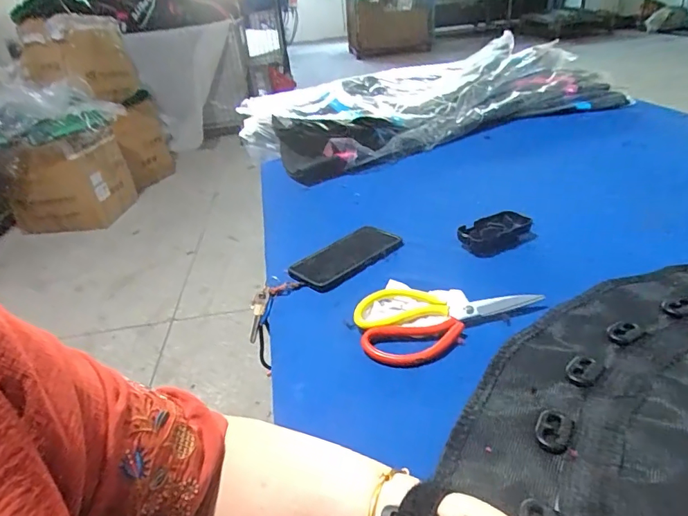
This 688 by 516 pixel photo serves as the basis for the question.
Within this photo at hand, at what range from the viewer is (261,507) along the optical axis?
0.998 feet

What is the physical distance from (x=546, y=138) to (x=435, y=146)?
0.262 meters

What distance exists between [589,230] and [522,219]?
14.43 inches

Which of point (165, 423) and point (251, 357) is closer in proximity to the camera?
point (165, 423)

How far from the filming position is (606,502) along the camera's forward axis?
0.333 meters

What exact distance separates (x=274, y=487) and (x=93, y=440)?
0.115 m

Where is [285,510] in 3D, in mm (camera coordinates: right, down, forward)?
(-37, 161, 298)

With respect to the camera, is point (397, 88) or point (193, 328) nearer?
point (397, 88)

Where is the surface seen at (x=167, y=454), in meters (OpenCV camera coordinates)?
(-0.112, 0.125, 0.299)

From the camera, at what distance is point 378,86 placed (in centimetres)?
141.6

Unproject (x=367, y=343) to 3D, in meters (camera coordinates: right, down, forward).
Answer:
(0.026, 0.092, 0.505)

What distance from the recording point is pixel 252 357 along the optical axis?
1745 mm

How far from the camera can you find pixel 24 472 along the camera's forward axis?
0.218 m

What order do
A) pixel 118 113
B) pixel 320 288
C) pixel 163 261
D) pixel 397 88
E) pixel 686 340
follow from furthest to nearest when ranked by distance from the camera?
pixel 118 113 > pixel 163 261 > pixel 397 88 > pixel 320 288 > pixel 686 340

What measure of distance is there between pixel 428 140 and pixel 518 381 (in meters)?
0.728

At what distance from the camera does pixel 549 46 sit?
1532 mm

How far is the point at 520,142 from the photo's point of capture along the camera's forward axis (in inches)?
43.10

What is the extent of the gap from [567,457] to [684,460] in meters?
0.085

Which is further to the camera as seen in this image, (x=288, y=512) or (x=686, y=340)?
(x=686, y=340)

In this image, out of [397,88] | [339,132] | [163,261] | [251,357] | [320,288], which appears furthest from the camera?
[163,261]

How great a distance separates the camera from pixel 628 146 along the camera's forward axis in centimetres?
99.9

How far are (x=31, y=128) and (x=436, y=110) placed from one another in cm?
211.8

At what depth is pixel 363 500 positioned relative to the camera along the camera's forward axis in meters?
0.288
